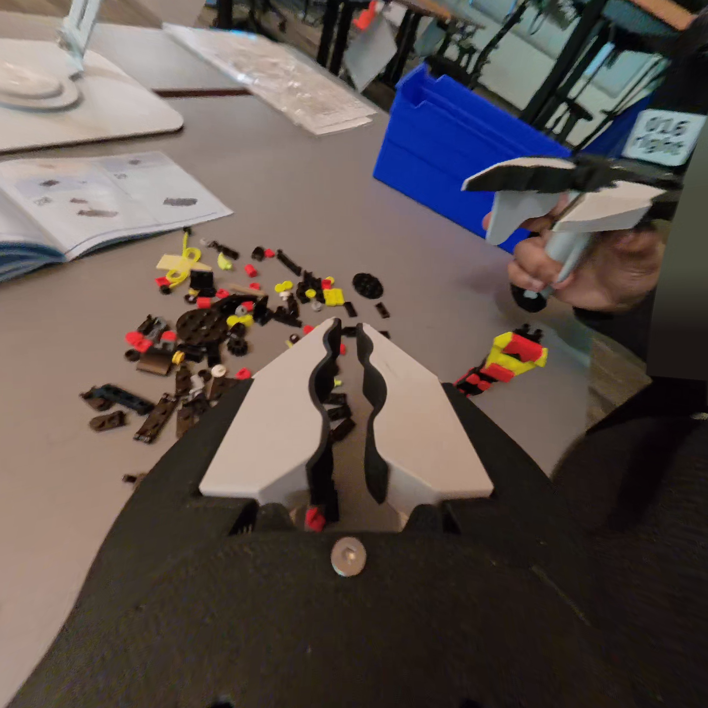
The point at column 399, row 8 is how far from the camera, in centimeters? approximately 433.8 cm
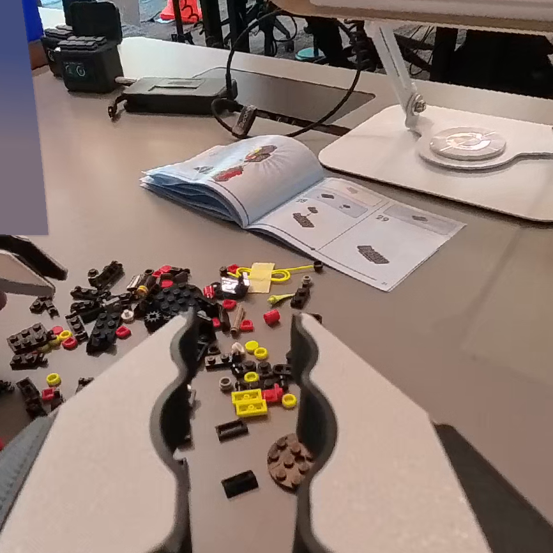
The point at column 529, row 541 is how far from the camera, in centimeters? approximately 6.8 cm
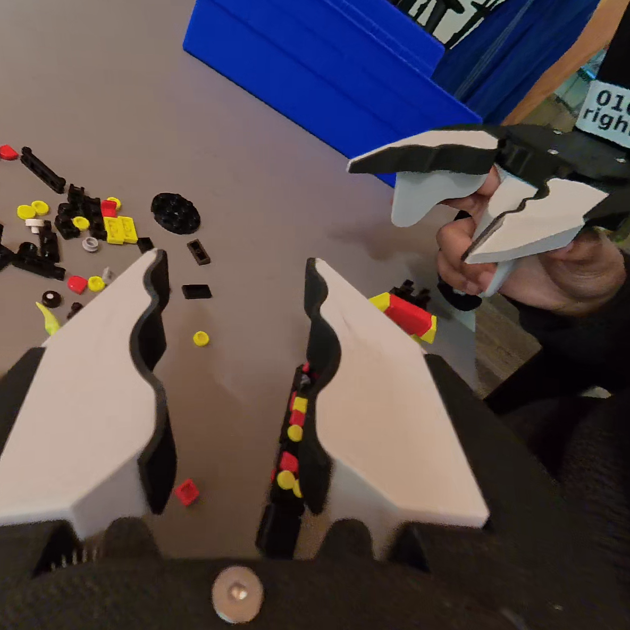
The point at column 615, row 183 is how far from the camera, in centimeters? approximately 25.7 cm
